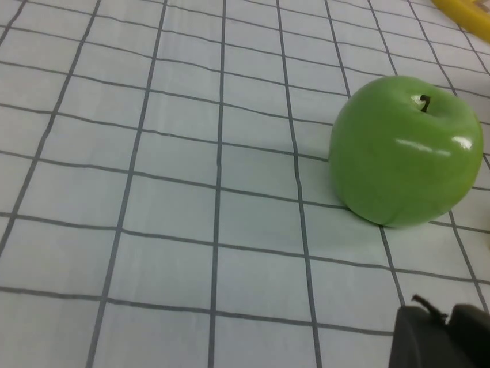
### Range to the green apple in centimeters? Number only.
25.4

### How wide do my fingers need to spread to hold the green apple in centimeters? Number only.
7.7

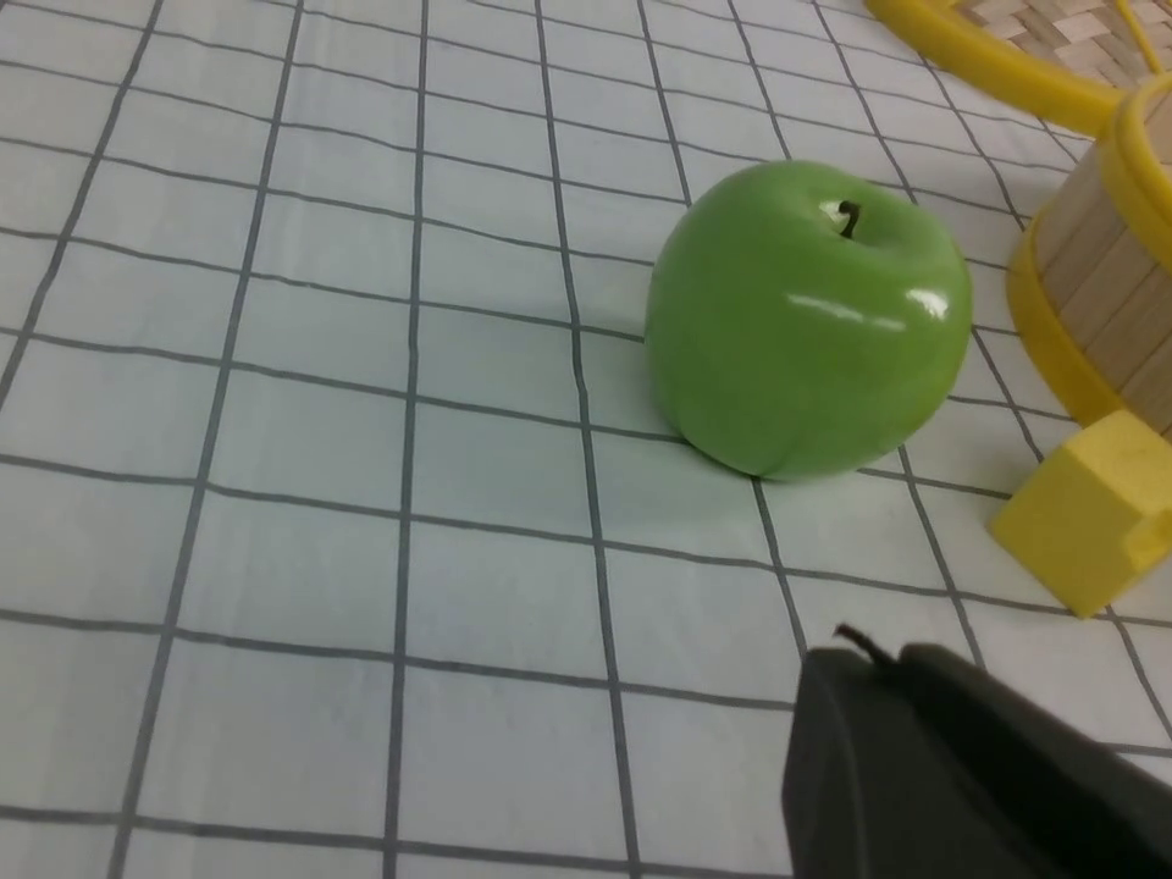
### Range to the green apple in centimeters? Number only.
25.4

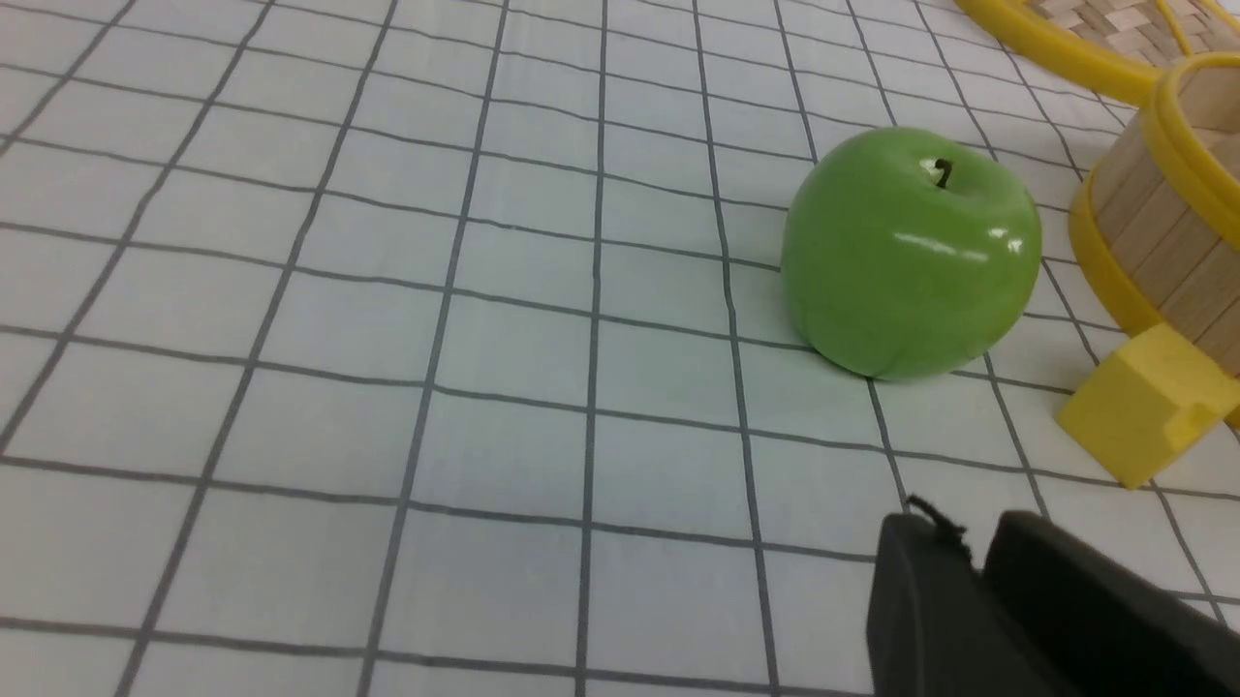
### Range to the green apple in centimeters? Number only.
25.3

